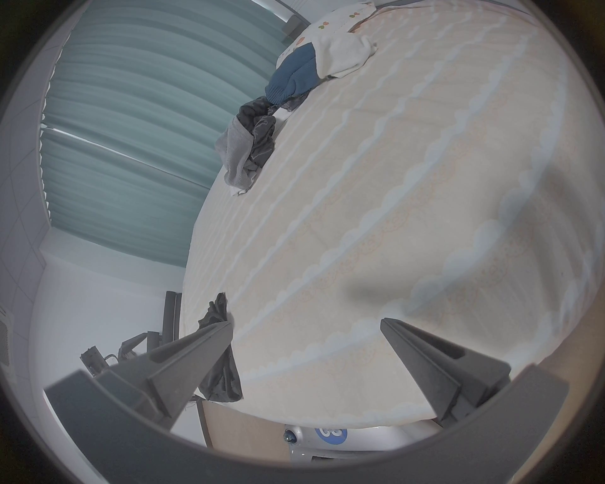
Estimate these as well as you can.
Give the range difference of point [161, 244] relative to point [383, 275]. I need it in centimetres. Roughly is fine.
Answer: 176 cm
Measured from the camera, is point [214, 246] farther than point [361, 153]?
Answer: yep
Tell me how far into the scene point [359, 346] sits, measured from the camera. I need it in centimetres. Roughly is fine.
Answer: 12 cm
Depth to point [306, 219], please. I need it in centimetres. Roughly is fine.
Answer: 21 cm
